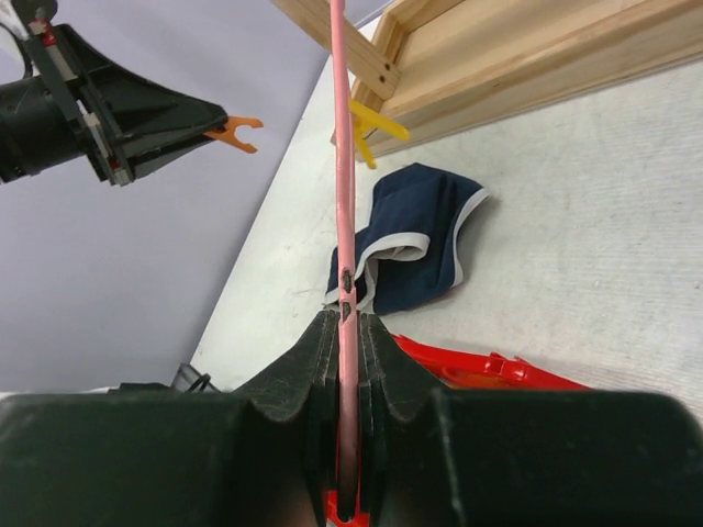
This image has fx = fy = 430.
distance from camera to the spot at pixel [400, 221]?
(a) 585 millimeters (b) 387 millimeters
b
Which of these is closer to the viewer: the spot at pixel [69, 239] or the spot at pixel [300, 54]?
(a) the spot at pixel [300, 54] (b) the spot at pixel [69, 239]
b
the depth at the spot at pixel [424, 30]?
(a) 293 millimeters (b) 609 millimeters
b
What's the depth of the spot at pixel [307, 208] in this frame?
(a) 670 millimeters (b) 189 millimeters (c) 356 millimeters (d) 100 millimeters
a
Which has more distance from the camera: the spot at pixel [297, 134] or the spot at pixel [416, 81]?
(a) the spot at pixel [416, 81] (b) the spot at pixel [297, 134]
b
